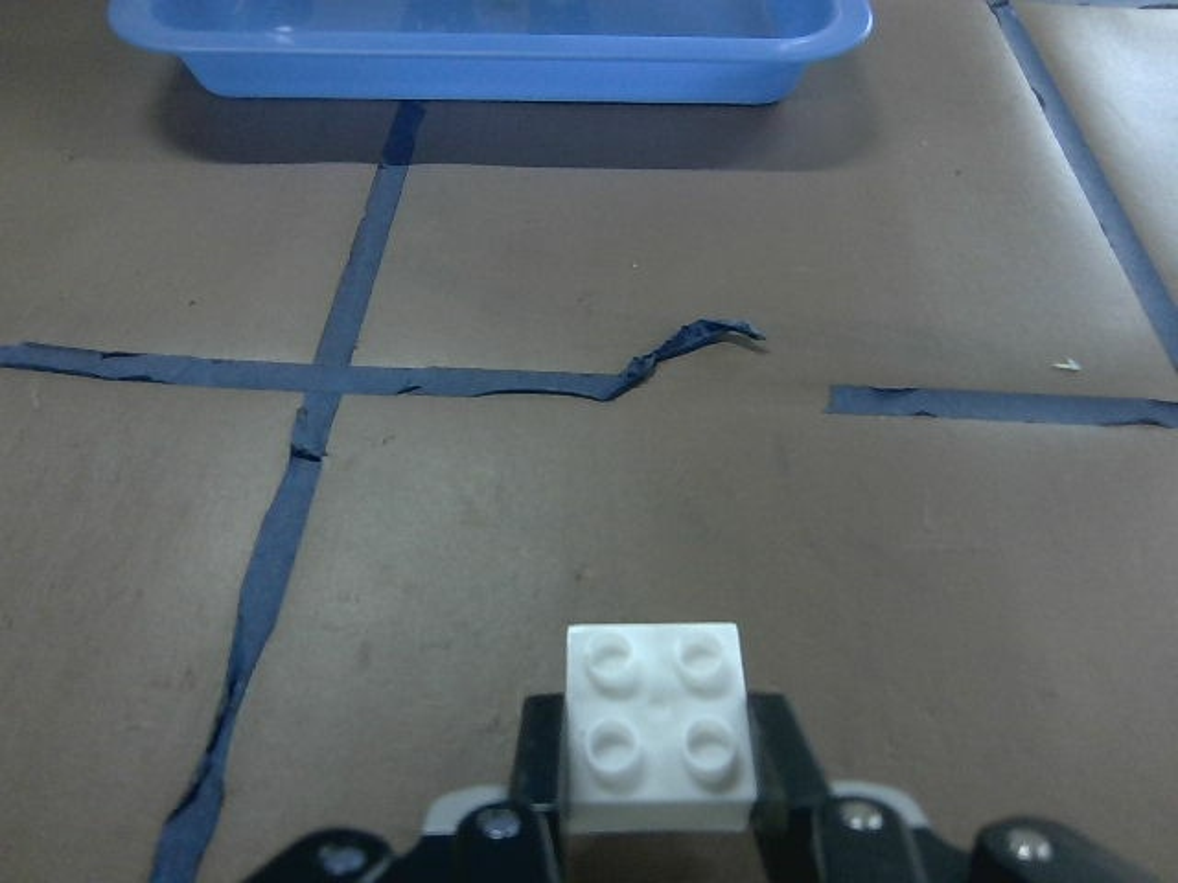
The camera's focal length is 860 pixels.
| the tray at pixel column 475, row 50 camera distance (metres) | 0.274 |
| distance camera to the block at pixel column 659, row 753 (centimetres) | 14.4 |
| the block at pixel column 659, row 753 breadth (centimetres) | 3.1 |
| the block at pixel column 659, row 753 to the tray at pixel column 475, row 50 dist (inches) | 8.9 |
